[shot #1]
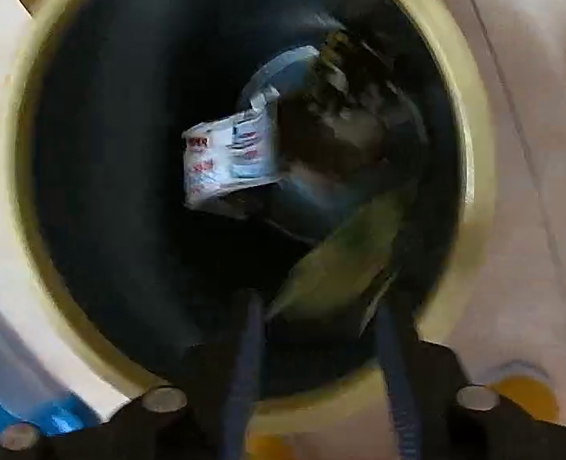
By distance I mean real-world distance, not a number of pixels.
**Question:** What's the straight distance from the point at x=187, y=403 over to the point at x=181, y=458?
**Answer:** 0.011 m

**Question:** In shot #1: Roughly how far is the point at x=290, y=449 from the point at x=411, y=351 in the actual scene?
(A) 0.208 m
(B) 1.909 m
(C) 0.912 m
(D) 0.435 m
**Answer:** (D)

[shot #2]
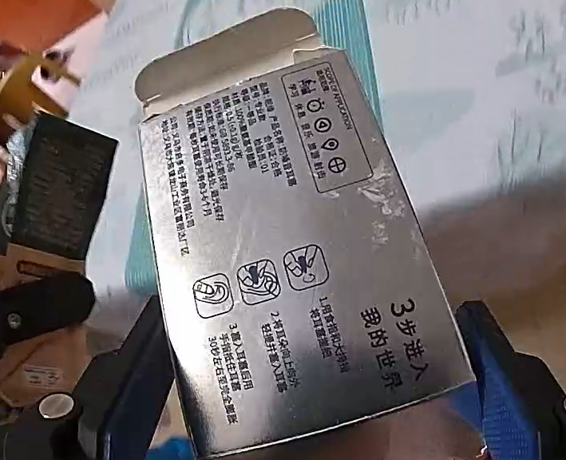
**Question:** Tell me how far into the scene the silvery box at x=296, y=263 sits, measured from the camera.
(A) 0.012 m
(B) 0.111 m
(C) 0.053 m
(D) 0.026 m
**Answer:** (B)

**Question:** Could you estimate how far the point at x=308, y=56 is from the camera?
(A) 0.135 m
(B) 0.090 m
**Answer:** (A)

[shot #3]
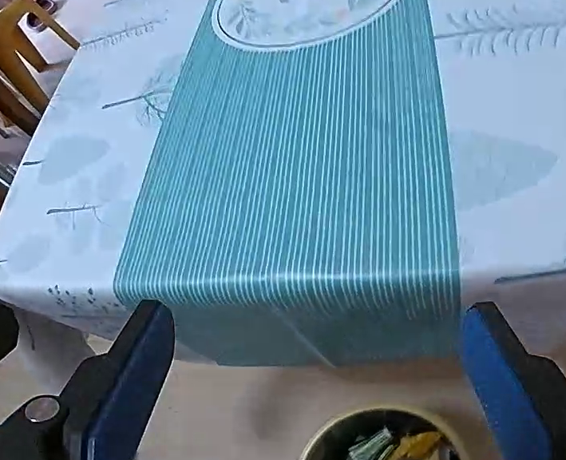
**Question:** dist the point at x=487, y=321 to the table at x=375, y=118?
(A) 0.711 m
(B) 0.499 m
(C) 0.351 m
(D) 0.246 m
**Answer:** (D)

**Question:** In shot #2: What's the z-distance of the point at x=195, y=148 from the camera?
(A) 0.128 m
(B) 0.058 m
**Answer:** (A)

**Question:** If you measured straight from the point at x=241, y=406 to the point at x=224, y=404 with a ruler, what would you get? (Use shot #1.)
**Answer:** 0.008 m

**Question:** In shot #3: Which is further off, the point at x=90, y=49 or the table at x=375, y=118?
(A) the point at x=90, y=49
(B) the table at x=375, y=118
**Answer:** (A)

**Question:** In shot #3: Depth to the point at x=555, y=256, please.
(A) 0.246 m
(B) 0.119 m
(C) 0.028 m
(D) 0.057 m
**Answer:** (A)

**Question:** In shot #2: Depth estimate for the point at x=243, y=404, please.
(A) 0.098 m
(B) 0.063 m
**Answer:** (A)

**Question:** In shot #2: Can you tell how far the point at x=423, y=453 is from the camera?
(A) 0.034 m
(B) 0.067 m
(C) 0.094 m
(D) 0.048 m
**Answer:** (C)

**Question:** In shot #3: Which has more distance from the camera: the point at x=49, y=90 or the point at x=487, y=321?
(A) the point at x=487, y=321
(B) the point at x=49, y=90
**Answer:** (B)

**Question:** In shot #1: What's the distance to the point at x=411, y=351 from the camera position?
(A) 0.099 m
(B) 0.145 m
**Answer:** (A)

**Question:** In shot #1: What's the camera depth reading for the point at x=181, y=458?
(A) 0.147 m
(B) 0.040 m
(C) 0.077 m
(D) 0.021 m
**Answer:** (C)

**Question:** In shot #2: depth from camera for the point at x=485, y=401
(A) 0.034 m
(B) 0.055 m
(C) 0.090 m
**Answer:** (C)

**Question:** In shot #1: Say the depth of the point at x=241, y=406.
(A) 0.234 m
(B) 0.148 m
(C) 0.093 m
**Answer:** (C)

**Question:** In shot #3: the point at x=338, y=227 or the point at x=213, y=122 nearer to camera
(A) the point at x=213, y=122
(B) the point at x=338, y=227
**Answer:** (B)

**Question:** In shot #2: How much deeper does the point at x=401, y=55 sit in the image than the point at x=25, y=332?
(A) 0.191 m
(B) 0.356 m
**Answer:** (A)

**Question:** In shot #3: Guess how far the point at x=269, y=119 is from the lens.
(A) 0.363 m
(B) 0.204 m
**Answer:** (A)

